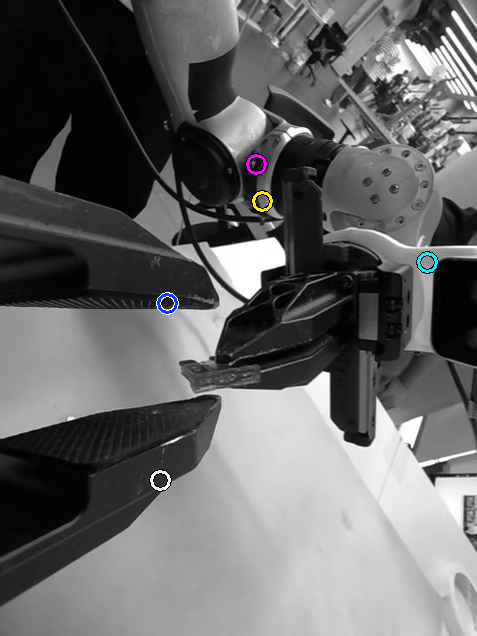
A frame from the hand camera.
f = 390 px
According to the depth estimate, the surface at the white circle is 2.7 inches from the camera.
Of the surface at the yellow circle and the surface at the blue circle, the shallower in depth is the surface at the blue circle.
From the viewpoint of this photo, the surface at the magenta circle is 11.1 inches away.
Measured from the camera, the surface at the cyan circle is 6.8 inches away.
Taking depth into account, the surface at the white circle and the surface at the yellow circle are 10.2 inches apart.
